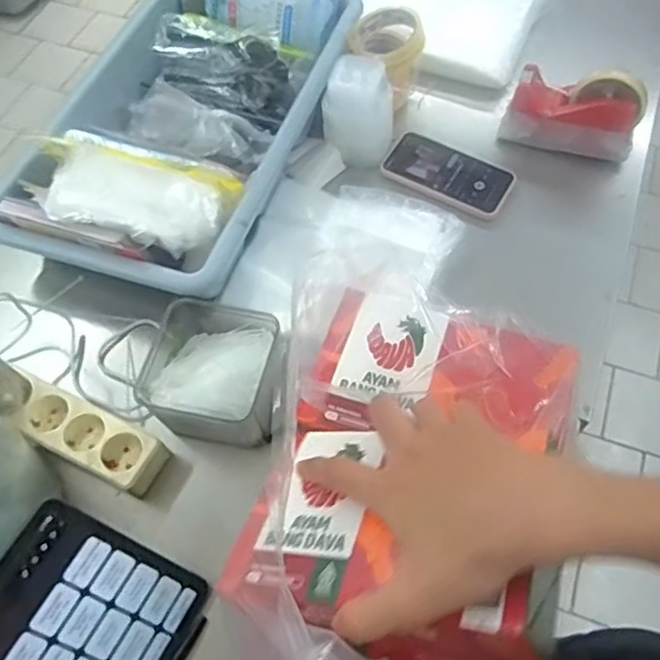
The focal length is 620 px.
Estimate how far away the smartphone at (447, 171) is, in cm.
79.5
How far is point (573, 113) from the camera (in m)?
0.77
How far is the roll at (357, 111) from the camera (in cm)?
78.6
